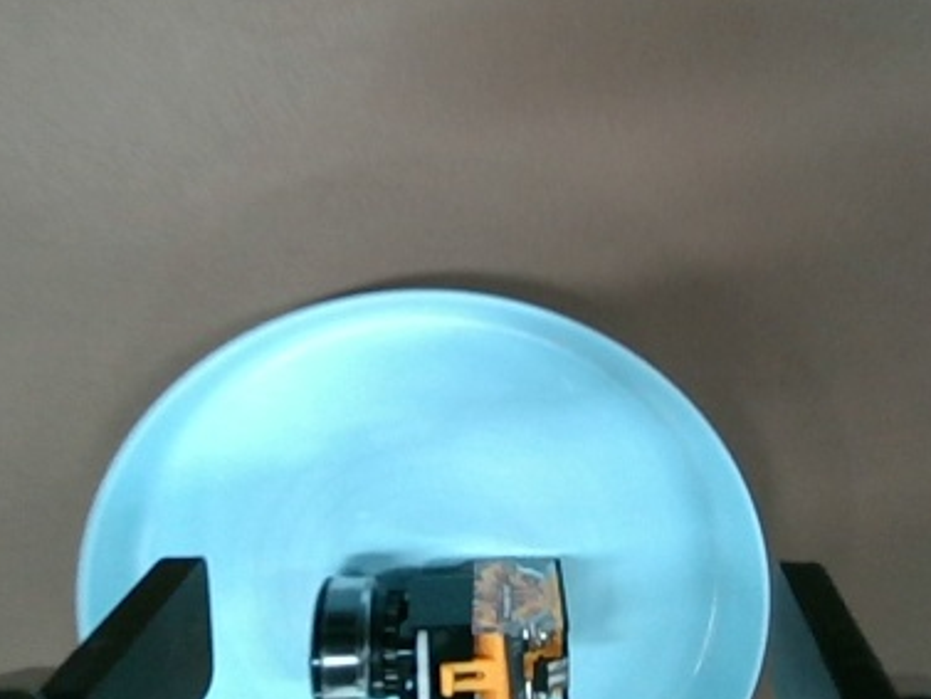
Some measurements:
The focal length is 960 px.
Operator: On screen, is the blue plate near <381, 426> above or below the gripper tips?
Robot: Above
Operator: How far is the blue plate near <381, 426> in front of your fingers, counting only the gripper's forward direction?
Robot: 9.8 centimeters
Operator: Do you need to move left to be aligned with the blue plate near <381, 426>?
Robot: Yes
